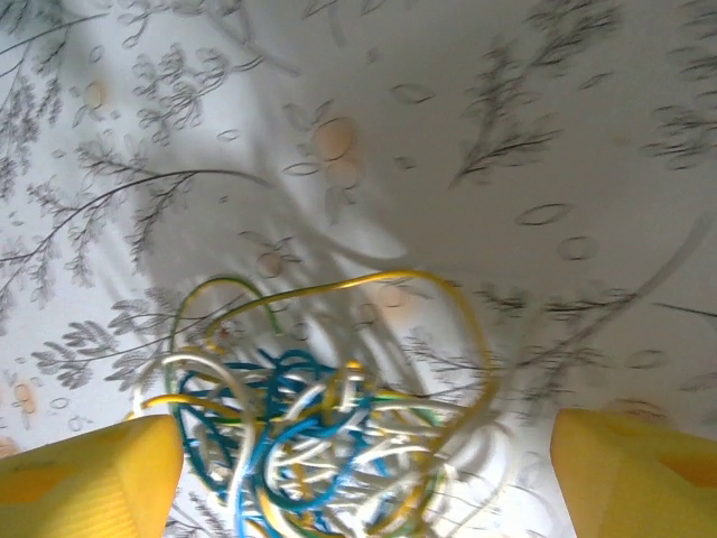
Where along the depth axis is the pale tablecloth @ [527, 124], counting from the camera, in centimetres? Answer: 10.4cm
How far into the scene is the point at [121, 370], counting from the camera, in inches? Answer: 6.4in
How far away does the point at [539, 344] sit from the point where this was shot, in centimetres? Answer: 10.9cm
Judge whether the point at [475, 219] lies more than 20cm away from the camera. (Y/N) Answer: N
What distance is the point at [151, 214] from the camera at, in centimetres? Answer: 14.9cm
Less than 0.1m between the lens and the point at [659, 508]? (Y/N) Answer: Y
